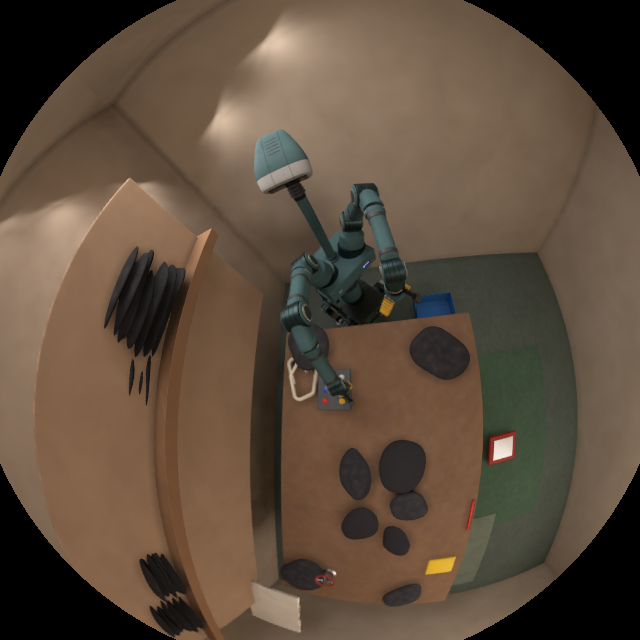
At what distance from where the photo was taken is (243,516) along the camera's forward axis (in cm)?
84.5

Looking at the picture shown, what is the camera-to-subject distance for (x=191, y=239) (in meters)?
0.889

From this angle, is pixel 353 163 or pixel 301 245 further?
pixel 301 245

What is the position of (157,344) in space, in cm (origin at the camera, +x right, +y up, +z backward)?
(-63.7, -9.6, -65.5)

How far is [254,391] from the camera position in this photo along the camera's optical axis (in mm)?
1703

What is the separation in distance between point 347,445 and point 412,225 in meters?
1.697

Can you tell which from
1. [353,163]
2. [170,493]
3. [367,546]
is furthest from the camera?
[353,163]

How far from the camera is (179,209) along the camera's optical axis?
1.075 m

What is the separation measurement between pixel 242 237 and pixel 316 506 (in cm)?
211.7

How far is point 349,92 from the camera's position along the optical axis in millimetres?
634

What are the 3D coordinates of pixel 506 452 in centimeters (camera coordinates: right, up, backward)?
(152.7, -108.5, -99.6)

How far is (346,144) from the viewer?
0.960 metres

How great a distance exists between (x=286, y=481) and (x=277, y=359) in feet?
4.309

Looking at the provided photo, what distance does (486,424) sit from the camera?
1229 mm

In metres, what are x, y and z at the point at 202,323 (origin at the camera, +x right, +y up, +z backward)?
(-0.586, -0.017, -0.944)

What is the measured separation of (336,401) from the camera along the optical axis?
1.028 meters

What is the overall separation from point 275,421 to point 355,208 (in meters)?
1.952

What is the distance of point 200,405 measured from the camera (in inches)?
33.27

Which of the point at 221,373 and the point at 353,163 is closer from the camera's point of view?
the point at 221,373

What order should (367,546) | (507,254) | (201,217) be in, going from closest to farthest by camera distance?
(367,546), (201,217), (507,254)

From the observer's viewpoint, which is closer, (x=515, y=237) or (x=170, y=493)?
(x=170, y=493)

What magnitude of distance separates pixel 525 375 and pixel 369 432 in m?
1.620

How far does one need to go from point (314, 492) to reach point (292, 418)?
459mm
